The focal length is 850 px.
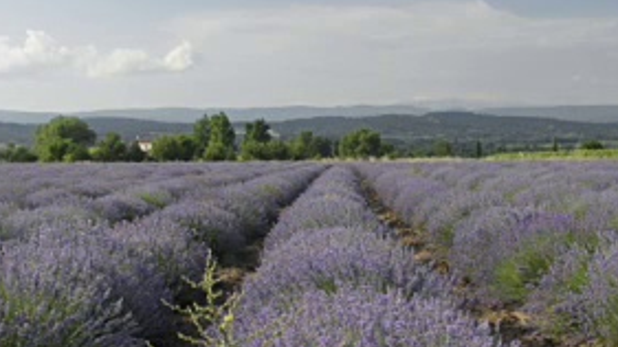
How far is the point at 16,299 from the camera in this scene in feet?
13.0

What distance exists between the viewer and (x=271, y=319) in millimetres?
3071

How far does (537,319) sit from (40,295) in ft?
9.87

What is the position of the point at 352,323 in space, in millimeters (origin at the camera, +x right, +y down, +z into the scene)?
(146, 493, 2744)

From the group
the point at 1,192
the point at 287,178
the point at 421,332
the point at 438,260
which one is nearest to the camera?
the point at 421,332

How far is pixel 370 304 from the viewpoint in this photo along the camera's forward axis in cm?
294

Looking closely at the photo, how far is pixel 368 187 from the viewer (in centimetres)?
2313

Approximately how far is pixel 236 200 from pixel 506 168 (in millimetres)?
12276

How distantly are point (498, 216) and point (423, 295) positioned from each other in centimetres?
385

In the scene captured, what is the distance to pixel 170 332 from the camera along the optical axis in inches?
223

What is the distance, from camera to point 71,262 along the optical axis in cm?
470

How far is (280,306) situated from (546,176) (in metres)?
12.9

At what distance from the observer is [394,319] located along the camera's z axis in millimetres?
2745

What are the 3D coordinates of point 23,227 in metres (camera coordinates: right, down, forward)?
(-2.62, 0.52, 8.32)

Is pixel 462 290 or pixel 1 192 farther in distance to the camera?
pixel 1 192

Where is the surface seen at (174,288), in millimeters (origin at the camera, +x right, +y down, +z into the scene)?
(-1011, 896, 6668)

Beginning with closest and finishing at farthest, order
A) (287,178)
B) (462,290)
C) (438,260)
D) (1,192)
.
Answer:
(462,290)
(438,260)
(1,192)
(287,178)

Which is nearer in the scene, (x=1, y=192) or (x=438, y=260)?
(x=438, y=260)

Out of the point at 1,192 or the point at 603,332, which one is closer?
the point at 603,332

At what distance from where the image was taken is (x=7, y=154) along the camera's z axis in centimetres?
7471

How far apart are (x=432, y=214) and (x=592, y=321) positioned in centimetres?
688

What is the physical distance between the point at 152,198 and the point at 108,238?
22.7ft

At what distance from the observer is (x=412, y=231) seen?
12596 mm
